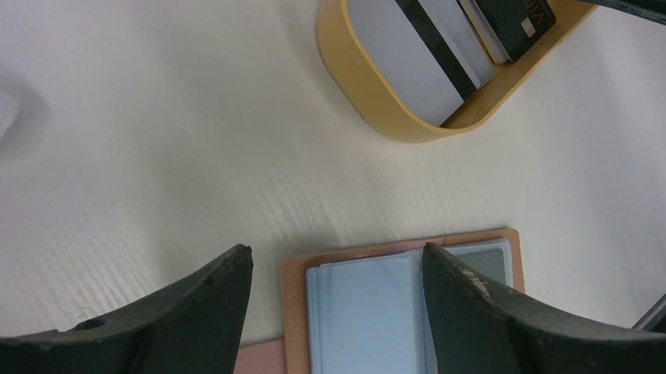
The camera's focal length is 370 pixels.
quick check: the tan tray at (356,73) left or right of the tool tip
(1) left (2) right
2
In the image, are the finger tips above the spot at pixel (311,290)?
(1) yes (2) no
1
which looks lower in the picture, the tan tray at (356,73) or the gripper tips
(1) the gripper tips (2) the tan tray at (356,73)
1
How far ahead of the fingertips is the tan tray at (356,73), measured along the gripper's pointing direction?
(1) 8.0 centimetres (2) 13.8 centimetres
1
